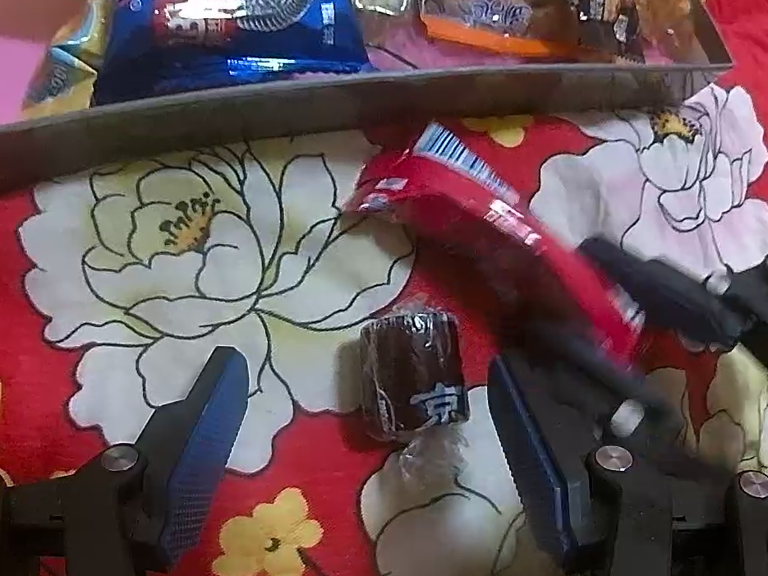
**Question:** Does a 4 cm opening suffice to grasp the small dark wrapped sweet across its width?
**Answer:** yes

